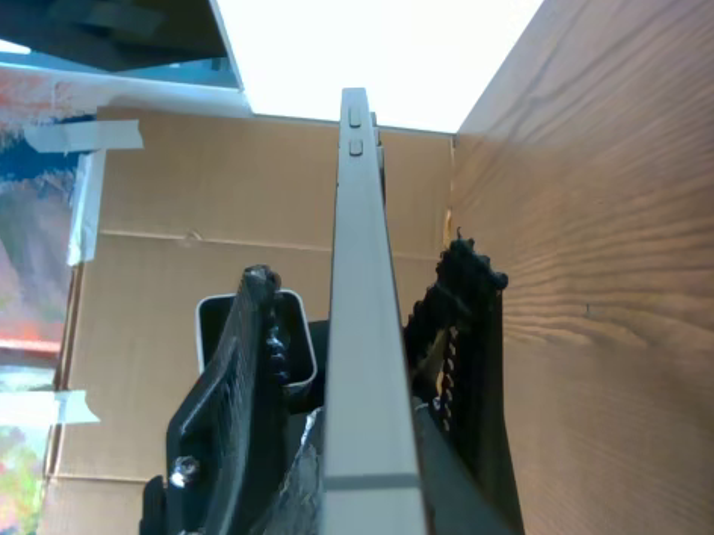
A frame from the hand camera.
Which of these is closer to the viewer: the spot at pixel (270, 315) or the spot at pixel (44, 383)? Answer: the spot at pixel (270, 315)
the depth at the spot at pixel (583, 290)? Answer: 0.371m
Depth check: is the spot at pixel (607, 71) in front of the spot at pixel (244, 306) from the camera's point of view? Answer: nope
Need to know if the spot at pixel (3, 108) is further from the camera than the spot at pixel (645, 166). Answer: yep
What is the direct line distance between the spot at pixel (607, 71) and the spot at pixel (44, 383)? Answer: 0.849m
